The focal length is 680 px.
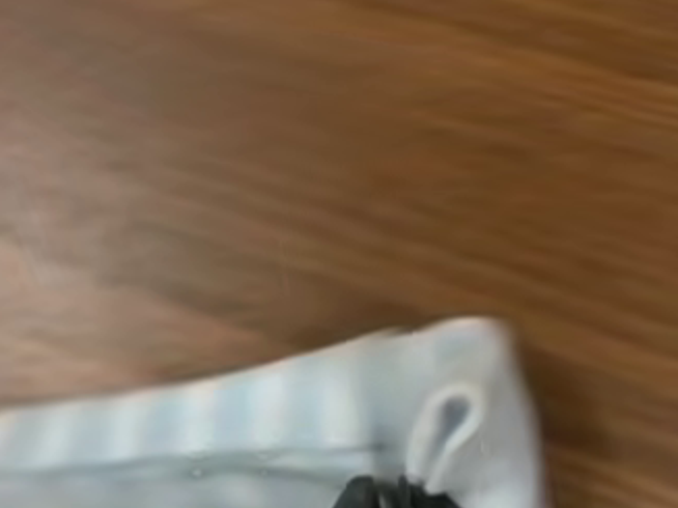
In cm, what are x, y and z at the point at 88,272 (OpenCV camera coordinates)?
(-4.3, 0.3, 12.1)

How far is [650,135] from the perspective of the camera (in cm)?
11.6

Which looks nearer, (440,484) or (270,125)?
(440,484)

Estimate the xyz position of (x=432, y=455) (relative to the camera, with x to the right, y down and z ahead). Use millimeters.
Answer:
(15, 32, 104)

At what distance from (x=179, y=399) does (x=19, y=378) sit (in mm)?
28

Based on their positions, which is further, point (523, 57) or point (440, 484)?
point (523, 57)

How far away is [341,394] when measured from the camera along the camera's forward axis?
0.351ft

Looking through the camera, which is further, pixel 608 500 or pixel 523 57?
pixel 523 57

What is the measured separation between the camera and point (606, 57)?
12.2cm

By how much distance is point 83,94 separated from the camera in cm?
13.2

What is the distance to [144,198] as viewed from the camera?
124 mm

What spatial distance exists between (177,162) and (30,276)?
0.032 metres

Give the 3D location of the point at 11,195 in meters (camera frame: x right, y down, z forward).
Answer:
(-0.059, -0.010, 0.127)

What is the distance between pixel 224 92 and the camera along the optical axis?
0.129m

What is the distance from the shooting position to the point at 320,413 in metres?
0.107

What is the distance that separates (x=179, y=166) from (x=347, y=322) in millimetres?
42

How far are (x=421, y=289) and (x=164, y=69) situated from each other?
0.065 meters

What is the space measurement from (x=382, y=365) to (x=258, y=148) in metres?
0.046

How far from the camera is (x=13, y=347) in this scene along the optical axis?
11.8cm

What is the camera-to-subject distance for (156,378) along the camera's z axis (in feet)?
0.373

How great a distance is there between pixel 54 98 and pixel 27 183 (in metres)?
0.017
